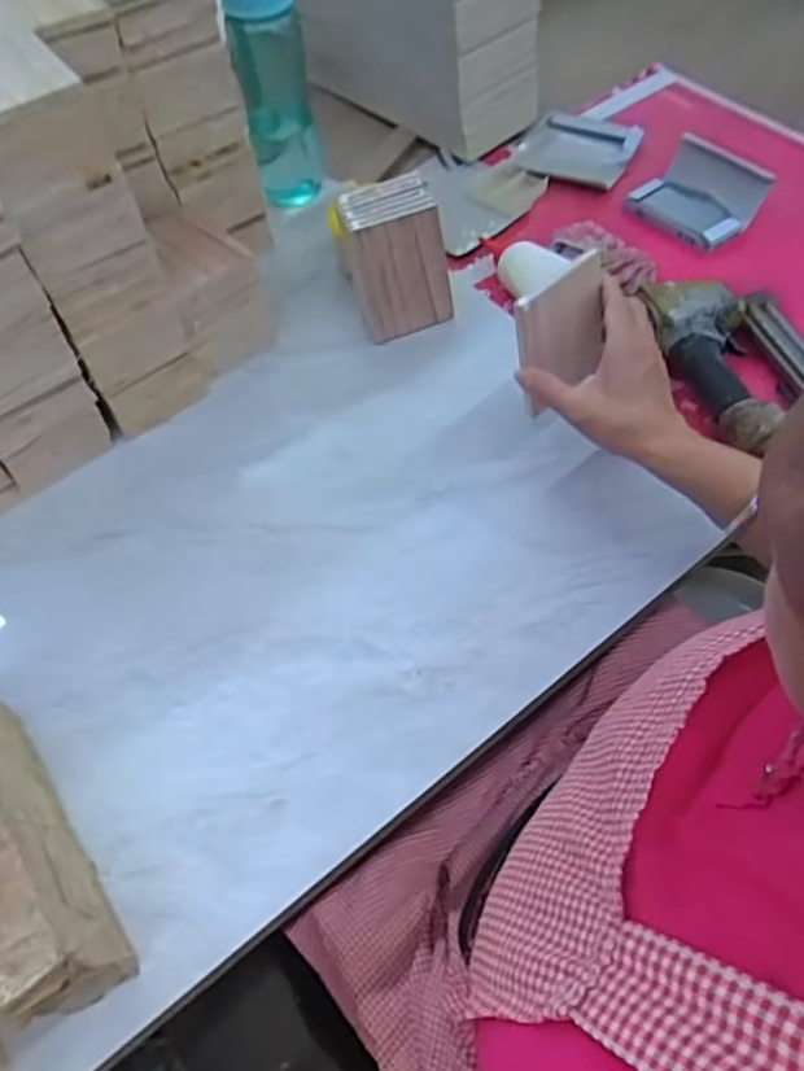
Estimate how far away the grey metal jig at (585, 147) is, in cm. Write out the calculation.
Opposite edges: (523, 138), (632, 160)
Physical span ≈ 13.9 cm
Span in the image = √((632 - 523)² + (160 - 138)²) = 111 px
Focal length ≈ 740 px
Distance from the camera = focal length · physical span / span in the image = 740 · 13.9 / 111 = 92.7 cm
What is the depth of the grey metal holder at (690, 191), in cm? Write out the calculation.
Opposite edges: (647, 181), (744, 230)
Physical span ≈ 12.3 cm
Span in the image = √((744 - 647)² + (230 - 181)²) = 109 px
Distance from the camera = focal length · physical span / span in the image = 740 · 12.3 / 109 = 83.5 cm
